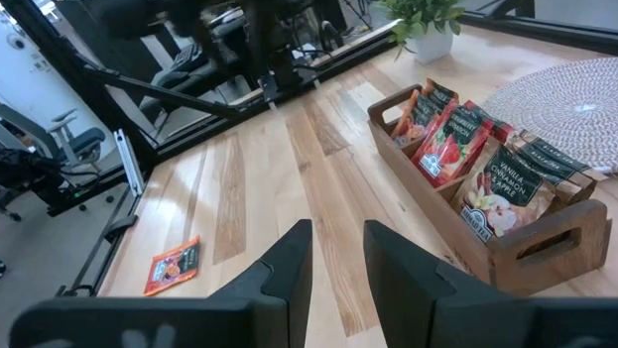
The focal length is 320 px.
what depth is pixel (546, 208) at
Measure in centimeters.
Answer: Somewhere near 19.4 centimeters.
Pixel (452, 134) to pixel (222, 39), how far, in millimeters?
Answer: The distance is about 940 millimeters.
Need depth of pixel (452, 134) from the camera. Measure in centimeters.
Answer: It's 28.8 centimeters away.
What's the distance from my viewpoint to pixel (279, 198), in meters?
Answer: 0.435 meters or so.
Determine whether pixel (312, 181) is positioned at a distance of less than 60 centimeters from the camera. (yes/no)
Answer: Yes.
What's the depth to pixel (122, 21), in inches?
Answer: It's 9.3 inches away.
